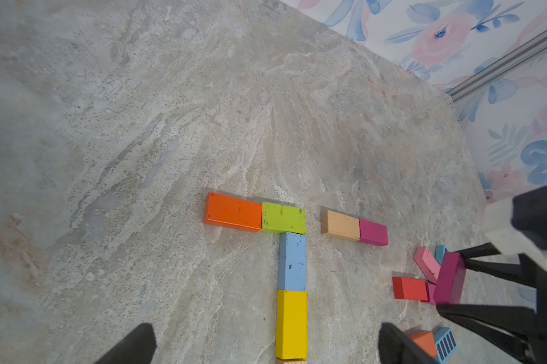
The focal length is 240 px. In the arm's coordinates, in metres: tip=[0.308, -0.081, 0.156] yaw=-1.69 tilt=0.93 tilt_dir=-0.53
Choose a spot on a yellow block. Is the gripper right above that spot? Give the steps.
Yellow block: at (292, 300)
Spot straight below the gripper: (192, 311)
Offset right in the picture ≈ 0.100 m
Offset up in the picture ≈ 0.007 m
Picture right, in the arm's axes = (cos(yaw), sin(yaw)) = (cos(-1.69), sin(-1.69)) = (-0.119, -0.993)
Picture up, in the arm's axes = (-sin(yaw), cos(yaw)) = (0.993, -0.119)
Move = offset right × picture right + offset up × picture up = 0.100 × (-0.119, -0.993) + 0.007 × (0.993, -0.119) = (-0.005, -0.100) m
New position = tip + move = (0.308, -0.081) + (-0.005, -0.100) = (0.303, -0.181) m
Distance to move = √((-0.005)² + (-0.100)²) = 0.100 m
Lined up (within 0.02 m)? 0.100 ≥ 0.02, so no
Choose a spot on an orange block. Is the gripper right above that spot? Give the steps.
Orange block: at (229, 211)
Spot straight below the gripper: (192, 311)
Offset right in the picture ≈ 0.024 m
Offset up in the picture ≈ 0.087 m
Picture right, in the arm's axes = (cos(yaw), sin(yaw)) = (cos(-1.69), sin(-1.69)) = (-0.119, -0.993)
Picture up, in the arm's axes = (-sin(yaw), cos(yaw)) = (0.993, -0.119)
Move = offset right × picture right + offset up × picture up = 0.024 × (-0.119, -0.993) + 0.087 × (0.993, -0.119) = (0.084, -0.034) m
New position = tip + move = (0.308, -0.081) + (0.084, -0.034) = (0.392, -0.115) m
Distance to move = √(0.084² + (-0.034)²) = 0.091 m
Lined up (within 0.02 m)? 0.091 ≥ 0.02, so no
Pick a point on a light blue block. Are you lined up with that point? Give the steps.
Light blue block: at (292, 242)
Spot straight below the gripper: (192, 311)
Offset right in the picture ≈ 0.102 m
Offset up in the picture ≈ 0.065 m
Picture right, in the arm's axes = (cos(yaw), sin(yaw)) = (cos(-1.69), sin(-1.69)) = (-0.119, -0.993)
Picture up, in the arm's axes = (-sin(yaw), cos(yaw)) = (0.993, -0.119)
Move = offset right × picture right + offset up × picture up = 0.102 × (-0.119, -0.993) + 0.065 × (0.993, -0.119) = (0.052, -0.109) m
New position = tip + move = (0.308, -0.081) + (0.052, -0.109) = (0.360, -0.190) m
Distance to move = √(0.052² + (-0.109)²) = 0.121 m
Lined up (within 0.02 m)? 0.121 ≥ 0.02, so no
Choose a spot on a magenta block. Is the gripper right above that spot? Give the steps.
Magenta block: at (374, 232)
Spot straight below the gripper: (192, 311)
Offset right in the picture ≈ 0.244 m
Offset up in the picture ≈ 0.091 m
Picture right, in the arm's axes = (cos(yaw), sin(yaw)) = (cos(-1.69), sin(-1.69)) = (-0.119, -0.993)
Picture up, in the arm's axes = (-sin(yaw), cos(yaw)) = (0.993, -0.119)
Move = offset right × picture right + offset up × picture up = 0.244 × (-0.119, -0.993) + 0.091 × (0.993, -0.119) = (0.061, -0.253) m
New position = tip + move = (0.308, -0.081) + (0.061, -0.253) = (0.369, -0.334) m
Distance to move = √(0.061² + (-0.253)²) = 0.260 m
Lined up (within 0.02 m)? 0.260 ≥ 0.02, so no
